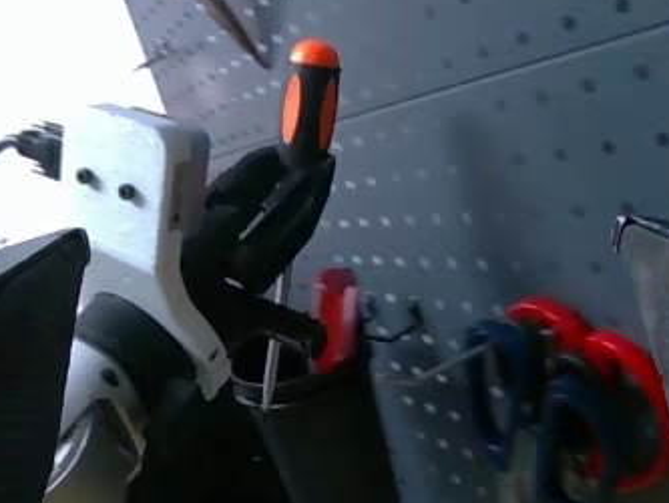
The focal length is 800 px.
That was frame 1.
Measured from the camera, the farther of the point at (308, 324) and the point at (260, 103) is the point at (260, 103).
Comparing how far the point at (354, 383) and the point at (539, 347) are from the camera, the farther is the point at (354, 383).
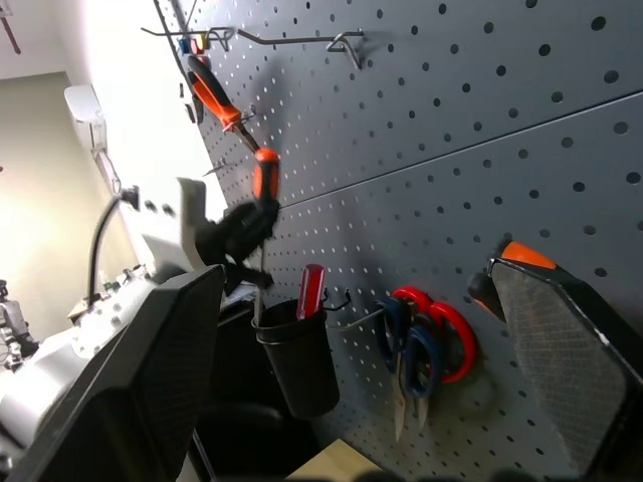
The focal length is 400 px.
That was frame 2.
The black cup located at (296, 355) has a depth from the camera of 40.8 centimetres.
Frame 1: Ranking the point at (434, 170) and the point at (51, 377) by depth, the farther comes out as the point at (434, 170).
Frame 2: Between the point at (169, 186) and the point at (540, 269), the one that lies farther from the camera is the point at (169, 186).
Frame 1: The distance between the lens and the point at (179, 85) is 62.3 centimetres.
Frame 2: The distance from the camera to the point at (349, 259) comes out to 41.4 centimetres.
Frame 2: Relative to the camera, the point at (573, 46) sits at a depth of 18.3 centimetres.
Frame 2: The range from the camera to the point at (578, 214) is 20.7 centimetres.
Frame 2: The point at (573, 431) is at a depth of 7.3 centimetres.
